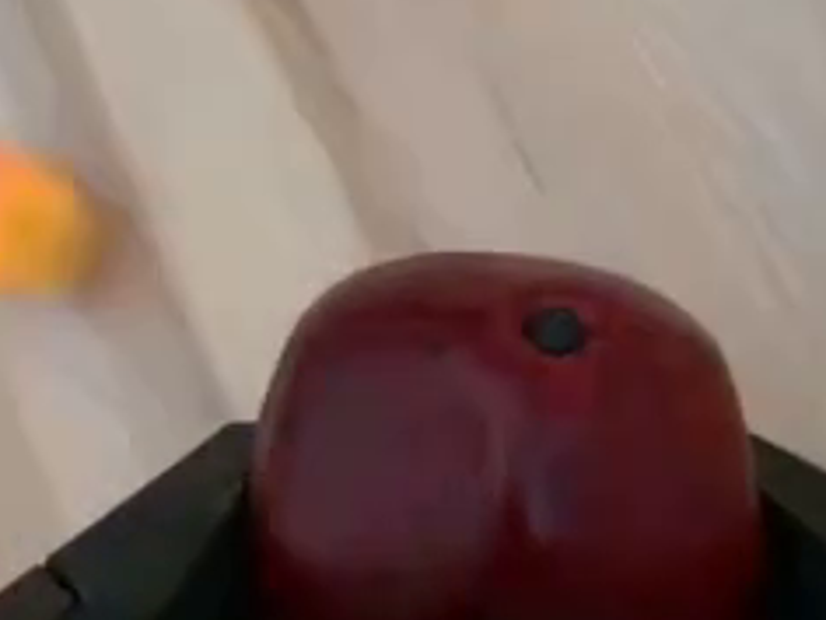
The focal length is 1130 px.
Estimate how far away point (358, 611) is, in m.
0.081
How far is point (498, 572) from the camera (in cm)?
7.9
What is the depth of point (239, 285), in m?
0.212
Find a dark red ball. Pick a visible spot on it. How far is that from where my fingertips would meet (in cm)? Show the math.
Where the fingertips would meet: at (469, 463), depth: about 10.9 cm
Dark red ball: at (505, 495), depth: about 8.0 cm
Forward = object depth - fingertip depth = 8.0 - 10.9 = -2.9 cm
Right of the fingertips: about 0.0 cm
Down from the fingertips: about -0.3 cm
Total distance = sqrt(forward^2 + right^2 + down^2) = sqrt((-2.9)^2 + 0.0^2 + (-0.3)^2) = 2.9 cm
